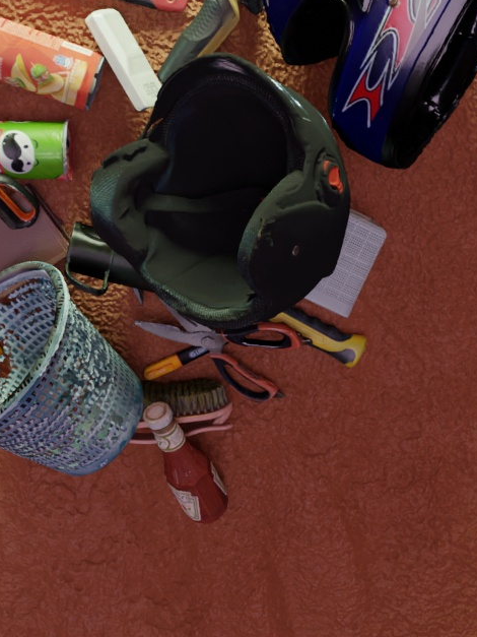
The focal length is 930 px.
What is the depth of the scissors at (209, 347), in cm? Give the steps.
Edge pixels: (135, 323), (302, 343)
True size across the view ≈ 20.9 cm
Size in pixels = √((302 − 135)² + (343 − 323)²) = 168 px
Depth = focal length × true size ÷ size in pixels = 930 × 20.9 ÷ 168 = 115.7 cm
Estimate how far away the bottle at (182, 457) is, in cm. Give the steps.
Edge pixels: (150, 404), (217, 519)
True size across the view ≈ 16.7 cm
Size in pixels = √((217 − 150)² + (519 − 404)²) = 133 px
Depth = focal length × true size ÷ size in pixels = 930 × 16.7 ÷ 133 = 116.8 cm
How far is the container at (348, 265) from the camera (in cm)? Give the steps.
Edge pixels: (369, 218), (326, 309)
True size across the view ≈ 12.0 cm
Size in pixels = √((369 − 326)² + (309 − 218)²) = 101 px
Depth = focal length × true size ÷ size in pixels = 930 × 12.0 ÷ 101 = 110.5 cm
